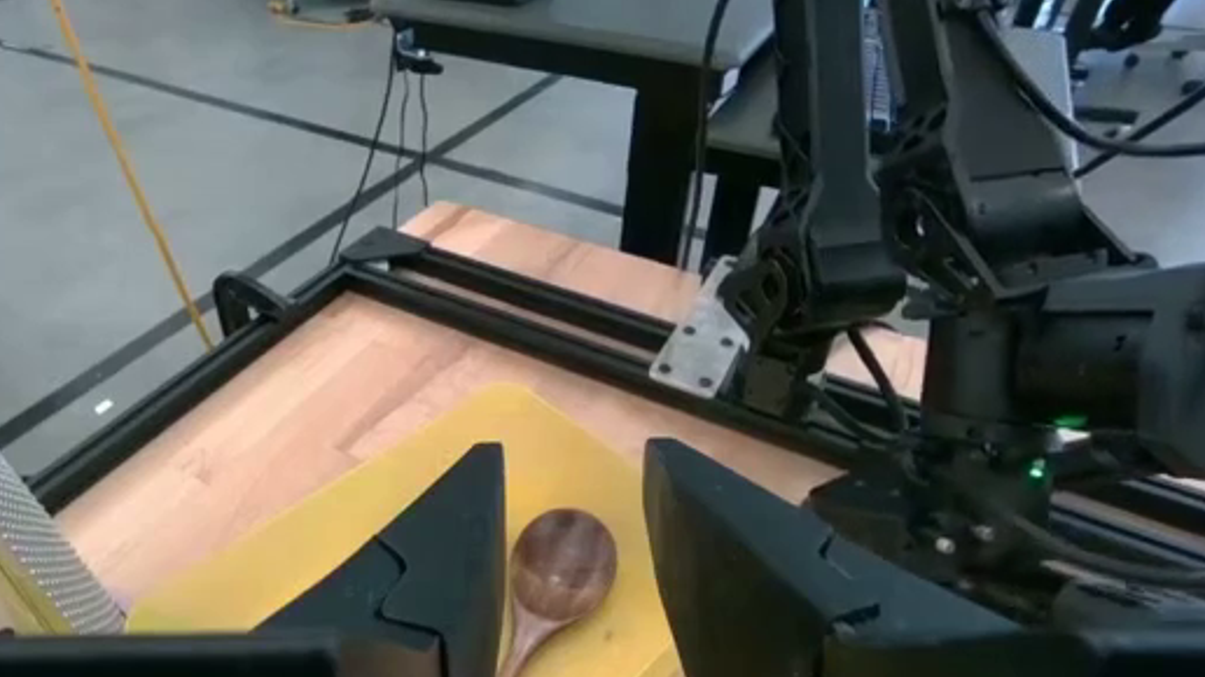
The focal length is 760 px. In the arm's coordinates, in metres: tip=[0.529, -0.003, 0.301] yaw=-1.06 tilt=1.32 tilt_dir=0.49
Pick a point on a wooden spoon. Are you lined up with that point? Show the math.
Wooden spoon: pixel (561, 568)
Where the gripper would land if lowered vertically: below the picture
Gap right in the picture ≈ 0.039 m
Gap up in the picture ≈ 0.192 m
Picture right, in the arm's axes = (cos(yaw), sin(yaw)) = (cos(-1.06), sin(-1.06)) = (0.489, -0.872)
Picture up, in the arm's axes = (-sin(yaw), cos(yaw)) = (0.872, 0.489)
Move = gap right × picture right + gap up × picture up = 0.039 × (0.489, -0.872) + 0.192 × (0.872, 0.489) = (0.186, 0.060) m
Goal = tip + move = (0.529, -0.003) + (0.186, 0.060) = (0.715, 0.057) m
Length of the move = √(0.186² + 0.060²) = 0.195 m
Lined up (within 0.02 m)? 0.195 ≥ 0.02, so no
